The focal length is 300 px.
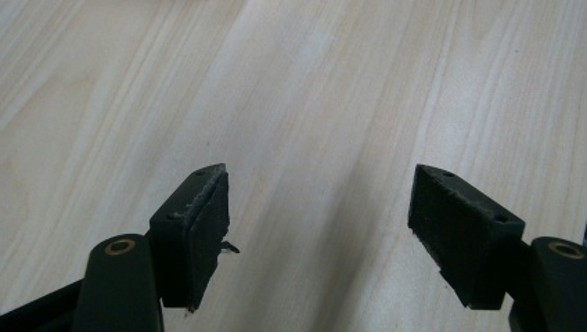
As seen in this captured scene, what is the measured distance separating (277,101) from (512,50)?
0.124 metres

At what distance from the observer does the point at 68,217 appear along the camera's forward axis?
13.2cm

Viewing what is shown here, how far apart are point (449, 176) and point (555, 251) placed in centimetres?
3.2

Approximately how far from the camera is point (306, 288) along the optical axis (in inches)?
5.04

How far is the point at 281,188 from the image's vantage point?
0.447ft

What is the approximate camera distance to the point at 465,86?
0.487 feet

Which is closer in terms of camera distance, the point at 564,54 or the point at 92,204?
the point at 92,204

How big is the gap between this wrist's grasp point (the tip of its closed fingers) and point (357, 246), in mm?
38

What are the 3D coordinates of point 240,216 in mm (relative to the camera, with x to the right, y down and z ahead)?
(-24, 22, 134)

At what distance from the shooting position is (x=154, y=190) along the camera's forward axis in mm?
135

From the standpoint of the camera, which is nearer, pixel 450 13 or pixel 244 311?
pixel 244 311

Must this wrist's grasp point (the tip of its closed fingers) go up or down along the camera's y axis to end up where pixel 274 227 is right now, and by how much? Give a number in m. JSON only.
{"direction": "down", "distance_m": 0.020}

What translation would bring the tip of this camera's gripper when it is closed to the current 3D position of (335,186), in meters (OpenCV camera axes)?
(0.010, 0.002, 0.024)

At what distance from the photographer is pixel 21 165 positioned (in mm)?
136

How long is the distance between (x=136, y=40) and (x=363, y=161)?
0.417 ft

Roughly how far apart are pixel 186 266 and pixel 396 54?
0.138 m

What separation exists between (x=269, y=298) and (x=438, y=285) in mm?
73

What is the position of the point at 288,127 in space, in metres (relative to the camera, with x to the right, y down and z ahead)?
(-0.002, -0.018, 0.142)

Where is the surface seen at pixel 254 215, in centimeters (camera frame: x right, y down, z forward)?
(-1.8, 2.2, 13.4)

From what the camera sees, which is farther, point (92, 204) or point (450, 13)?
point (450, 13)

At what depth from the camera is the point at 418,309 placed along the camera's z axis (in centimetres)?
12.7

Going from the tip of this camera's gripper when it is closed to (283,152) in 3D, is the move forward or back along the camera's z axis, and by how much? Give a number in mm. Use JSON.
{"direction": "forward", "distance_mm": 26}

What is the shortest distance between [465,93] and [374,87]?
0.150 ft

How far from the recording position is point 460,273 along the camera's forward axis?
0.075 meters

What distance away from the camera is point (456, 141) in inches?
5.61
